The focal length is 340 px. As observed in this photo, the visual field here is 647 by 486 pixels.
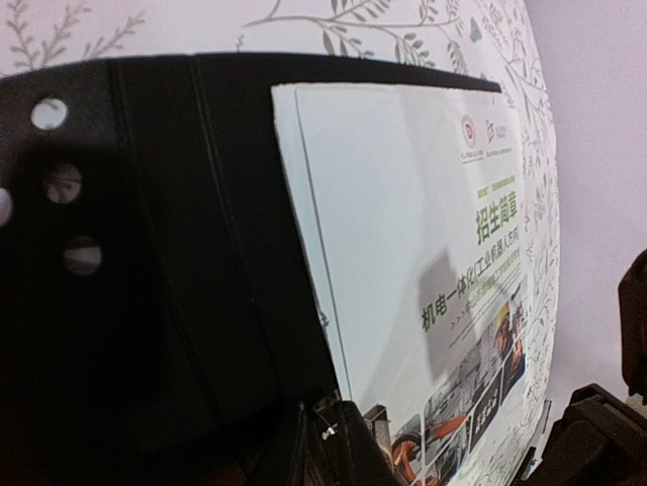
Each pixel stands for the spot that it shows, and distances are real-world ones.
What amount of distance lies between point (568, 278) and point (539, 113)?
26.9 cm

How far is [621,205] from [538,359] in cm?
25.5

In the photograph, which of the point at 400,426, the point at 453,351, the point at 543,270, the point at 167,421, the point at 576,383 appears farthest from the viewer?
the point at 576,383

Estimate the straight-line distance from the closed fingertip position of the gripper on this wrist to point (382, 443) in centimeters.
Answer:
4.9

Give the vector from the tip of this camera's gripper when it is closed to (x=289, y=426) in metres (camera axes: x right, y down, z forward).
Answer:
(-0.008, -0.006, -0.016)

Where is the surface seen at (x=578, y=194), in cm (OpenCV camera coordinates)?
(37.3, -6.2, 40.1)

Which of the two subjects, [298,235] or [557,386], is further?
[557,386]

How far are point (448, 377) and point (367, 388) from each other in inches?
2.70

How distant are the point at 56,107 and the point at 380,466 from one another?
0.100 metres

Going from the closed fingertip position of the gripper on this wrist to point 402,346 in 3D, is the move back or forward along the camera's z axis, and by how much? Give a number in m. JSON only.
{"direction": "forward", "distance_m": 0.037}

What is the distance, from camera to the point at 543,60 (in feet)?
1.266

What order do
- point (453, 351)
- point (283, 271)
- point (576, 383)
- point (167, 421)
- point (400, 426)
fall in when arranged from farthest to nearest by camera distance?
point (576, 383)
point (453, 351)
point (400, 426)
point (283, 271)
point (167, 421)

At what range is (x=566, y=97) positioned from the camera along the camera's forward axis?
377 millimetres

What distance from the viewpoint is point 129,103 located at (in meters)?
0.063

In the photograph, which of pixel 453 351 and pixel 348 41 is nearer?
pixel 348 41

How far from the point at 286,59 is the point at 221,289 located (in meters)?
0.066

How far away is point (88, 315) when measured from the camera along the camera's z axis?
58mm

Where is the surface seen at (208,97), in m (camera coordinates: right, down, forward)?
(-0.027, -0.034, 0.075)

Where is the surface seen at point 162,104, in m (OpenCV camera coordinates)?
(-0.036, -0.030, 0.068)

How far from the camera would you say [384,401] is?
12.2cm

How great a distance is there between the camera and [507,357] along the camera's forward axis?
23.8 centimetres

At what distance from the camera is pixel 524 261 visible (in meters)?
0.257

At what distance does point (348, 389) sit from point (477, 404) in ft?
0.471

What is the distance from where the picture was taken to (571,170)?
39.9 centimetres

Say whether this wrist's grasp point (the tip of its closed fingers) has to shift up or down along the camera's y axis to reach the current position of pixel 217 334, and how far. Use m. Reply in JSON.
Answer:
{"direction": "up", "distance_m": 0.030}

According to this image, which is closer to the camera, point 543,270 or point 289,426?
point 289,426

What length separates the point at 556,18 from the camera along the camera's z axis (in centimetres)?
36.4
